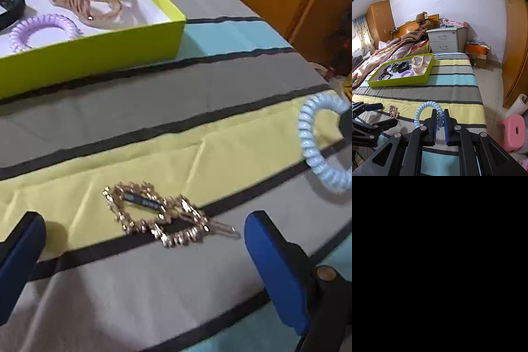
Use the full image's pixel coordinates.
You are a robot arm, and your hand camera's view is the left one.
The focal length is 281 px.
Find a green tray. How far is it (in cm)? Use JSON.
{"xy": [2, 93], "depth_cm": 14.8}
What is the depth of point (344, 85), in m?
0.67
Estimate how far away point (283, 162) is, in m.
0.16
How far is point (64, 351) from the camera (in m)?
0.09
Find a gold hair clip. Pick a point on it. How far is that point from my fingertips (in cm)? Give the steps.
Where the fingertips would meet: pixel (143, 210), depth ≈ 13.1 cm
Gold hair clip: pixel (162, 216), depth ≈ 12.7 cm
Ahead = object depth - fingertip depth = 12.7 - 13.1 = -0.4 cm
Right of the fingertips ≈ 0.9 cm
Down from the fingertips ≈ 0.2 cm
Straight-line distance = √(ahead² + right² + down²) = √((-0.4)² + 0.9² + 0.2²) = 1.0 cm
